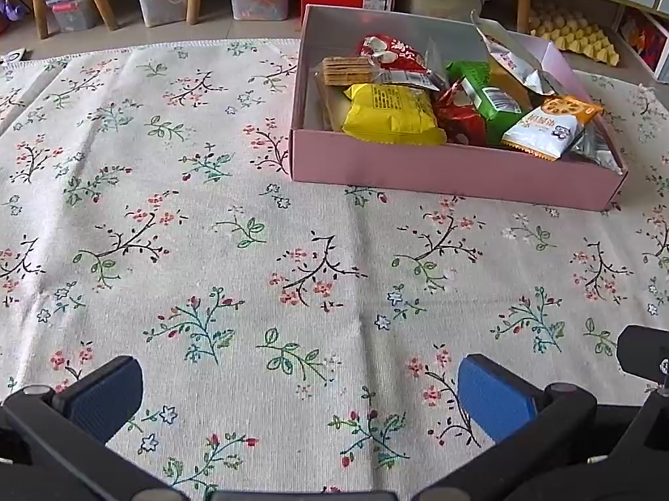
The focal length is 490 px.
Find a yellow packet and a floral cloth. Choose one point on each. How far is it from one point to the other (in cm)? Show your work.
Yellow packet: at (392, 116), depth ≈ 27.9 cm
Floral cloth: at (206, 259), depth ≈ 29.1 cm
Gap across the image ≈ 14.0 cm
Depth gap = 29.1 − 27.9 = 1.2 cm
Distance = √(gap across the image² + depth gap²) = √(14.0² + 1.2²) = 14.1 cm
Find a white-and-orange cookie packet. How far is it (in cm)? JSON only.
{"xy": [553, 125], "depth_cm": 29.5}
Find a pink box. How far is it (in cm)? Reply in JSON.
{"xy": [447, 171], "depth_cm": 31.3}
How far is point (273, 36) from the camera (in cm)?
109.5
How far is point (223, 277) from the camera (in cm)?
28.1
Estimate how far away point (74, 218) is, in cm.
30.7
